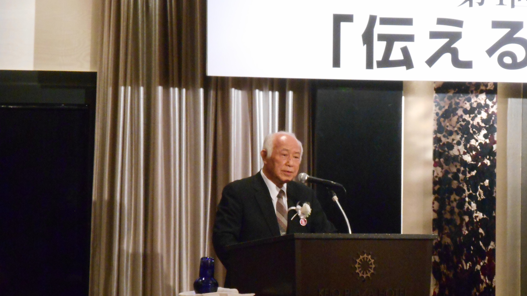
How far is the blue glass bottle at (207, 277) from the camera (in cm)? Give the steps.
Endpoints: (205, 256), (205, 293)
True size ≈ 16.3 cm
Size in the image = 293 - 256 = 37 px
Focal length ≈ 3290 px
Distance from the camera = focal length × true size / size in the image = 3290 × 16.3 / 37 = 1449.4 cm
